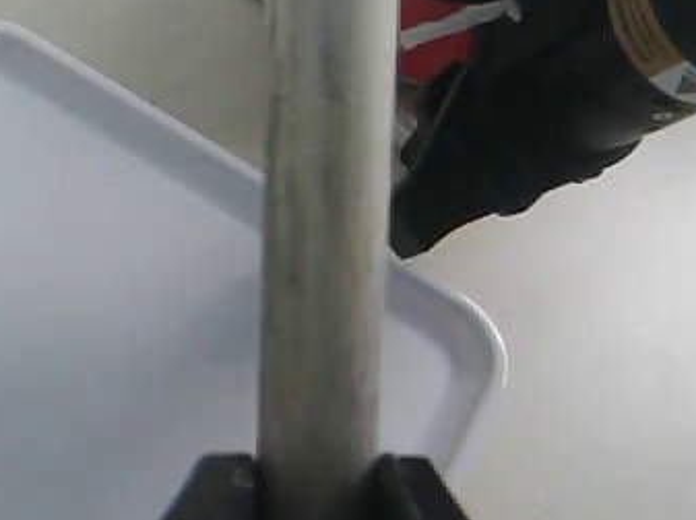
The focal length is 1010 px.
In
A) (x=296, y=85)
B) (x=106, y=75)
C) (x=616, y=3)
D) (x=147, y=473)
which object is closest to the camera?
(x=296, y=85)

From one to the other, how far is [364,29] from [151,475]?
0.848ft

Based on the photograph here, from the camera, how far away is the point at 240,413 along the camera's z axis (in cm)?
35.6

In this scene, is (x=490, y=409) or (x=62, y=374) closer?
(x=62, y=374)

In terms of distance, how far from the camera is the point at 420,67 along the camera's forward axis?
17.18 inches

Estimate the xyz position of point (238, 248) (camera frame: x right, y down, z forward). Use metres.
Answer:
(-0.042, -0.004, 0.390)

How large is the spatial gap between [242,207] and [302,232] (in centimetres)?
29.6

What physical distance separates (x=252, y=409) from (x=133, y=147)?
0.118 m

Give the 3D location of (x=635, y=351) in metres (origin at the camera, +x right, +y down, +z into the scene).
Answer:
(0.117, 0.037, 0.419)

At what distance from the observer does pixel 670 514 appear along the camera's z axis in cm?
38.4

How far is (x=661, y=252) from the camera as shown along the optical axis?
1.476 ft

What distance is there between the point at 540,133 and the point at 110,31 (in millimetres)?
206

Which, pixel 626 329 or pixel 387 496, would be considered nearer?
pixel 387 496

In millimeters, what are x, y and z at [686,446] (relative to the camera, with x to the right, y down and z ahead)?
(131, 73, 402)

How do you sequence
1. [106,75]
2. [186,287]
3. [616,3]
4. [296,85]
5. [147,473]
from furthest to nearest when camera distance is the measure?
[106,75] > [186,287] > [147,473] > [616,3] > [296,85]

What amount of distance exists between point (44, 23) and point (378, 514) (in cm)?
36.4

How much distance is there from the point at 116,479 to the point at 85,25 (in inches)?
7.85

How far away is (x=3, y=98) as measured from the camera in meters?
0.396

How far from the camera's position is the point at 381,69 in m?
0.107

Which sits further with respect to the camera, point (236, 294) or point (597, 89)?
point (236, 294)

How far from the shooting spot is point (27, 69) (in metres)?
0.403

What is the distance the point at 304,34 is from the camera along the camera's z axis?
0.105 meters

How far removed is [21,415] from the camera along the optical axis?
0.334m
